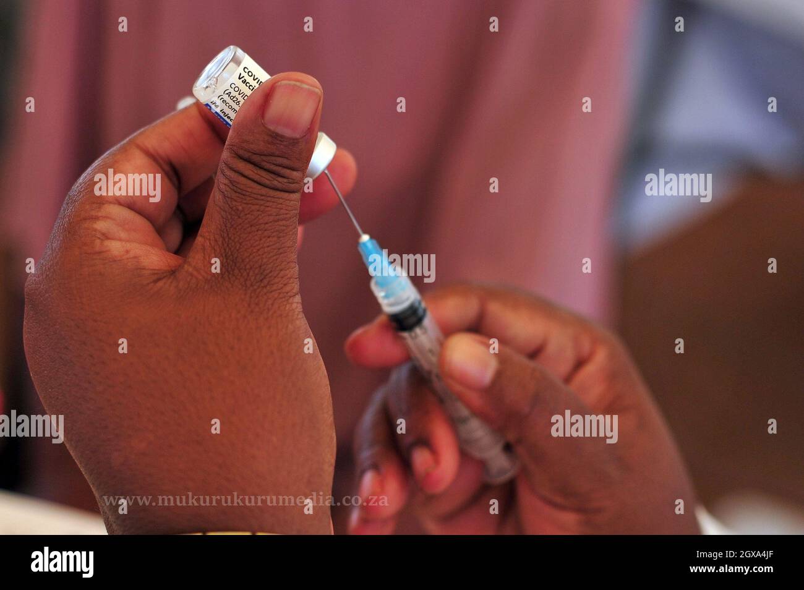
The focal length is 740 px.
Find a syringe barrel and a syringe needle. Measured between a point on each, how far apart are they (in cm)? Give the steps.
Syringe barrel: at (453, 407), depth ≈ 22.2 cm
Syringe needle: at (343, 201), depth ≈ 19.1 cm
Gap in the image plane ≈ 6.5 cm
Depth gap = 22.2 - 19.1 = 3.1 cm
Distance = √(gap in the image plane² + depth gap²) = √(6.5² + 3.1²) = 7.2 cm
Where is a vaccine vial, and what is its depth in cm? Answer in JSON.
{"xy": [238, 88], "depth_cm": 16.8}
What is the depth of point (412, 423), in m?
0.23
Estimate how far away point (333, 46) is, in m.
0.28
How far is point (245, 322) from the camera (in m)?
0.16
